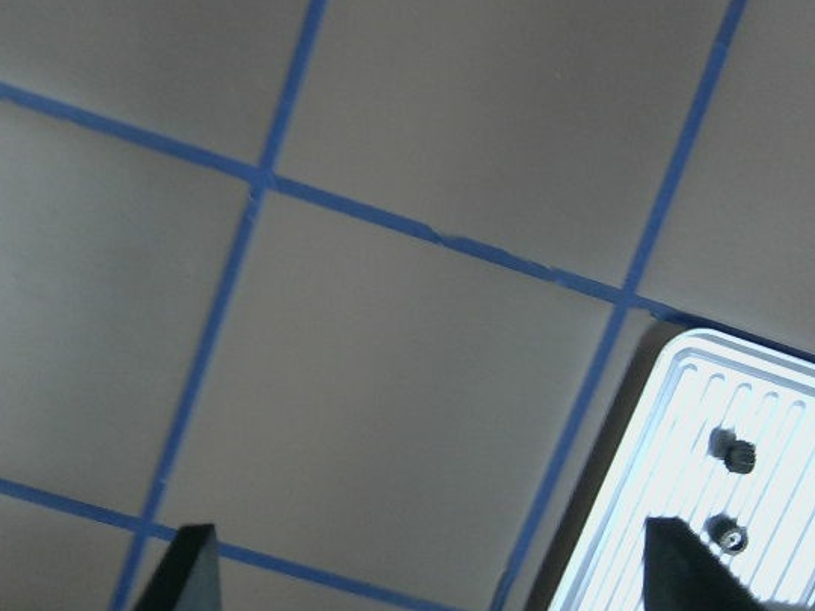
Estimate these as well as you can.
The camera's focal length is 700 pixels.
Robot, how far are your fingertips from the silver ribbed tray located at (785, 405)? Report lengths in millimeters. 397
